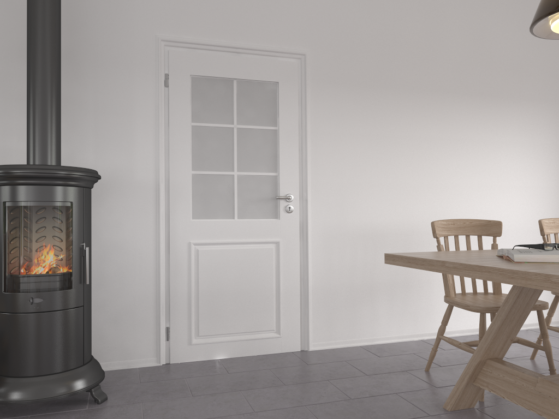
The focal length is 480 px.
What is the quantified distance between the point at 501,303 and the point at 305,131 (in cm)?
165

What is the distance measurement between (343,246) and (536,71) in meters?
2.26

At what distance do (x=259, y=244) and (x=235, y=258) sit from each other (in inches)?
7.6

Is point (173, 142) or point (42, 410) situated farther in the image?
point (173, 142)

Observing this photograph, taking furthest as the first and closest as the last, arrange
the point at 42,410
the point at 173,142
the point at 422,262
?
the point at 173,142, the point at 42,410, the point at 422,262

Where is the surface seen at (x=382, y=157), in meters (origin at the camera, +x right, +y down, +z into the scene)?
(0.76, -0.38, 3.55)

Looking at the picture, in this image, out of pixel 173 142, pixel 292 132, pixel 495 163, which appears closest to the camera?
pixel 173 142

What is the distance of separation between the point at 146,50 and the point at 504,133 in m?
2.80

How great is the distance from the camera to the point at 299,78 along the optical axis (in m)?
3.40

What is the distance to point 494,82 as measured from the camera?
387cm

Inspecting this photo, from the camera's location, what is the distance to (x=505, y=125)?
12.8 feet

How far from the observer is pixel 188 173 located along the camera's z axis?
313 cm

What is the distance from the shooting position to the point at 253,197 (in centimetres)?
327

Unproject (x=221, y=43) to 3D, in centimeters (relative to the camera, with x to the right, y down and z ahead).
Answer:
(-38, -109, 319)

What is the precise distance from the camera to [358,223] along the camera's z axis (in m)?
3.48

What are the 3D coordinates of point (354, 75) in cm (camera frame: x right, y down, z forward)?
(54, -97, 350)

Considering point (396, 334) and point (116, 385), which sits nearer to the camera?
point (116, 385)

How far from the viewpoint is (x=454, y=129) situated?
375 cm

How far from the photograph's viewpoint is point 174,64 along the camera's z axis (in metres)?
3.11

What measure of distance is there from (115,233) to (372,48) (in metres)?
2.22

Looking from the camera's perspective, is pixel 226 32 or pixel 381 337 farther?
pixel 381 337

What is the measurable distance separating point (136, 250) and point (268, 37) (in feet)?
5.48

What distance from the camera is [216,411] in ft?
7.53
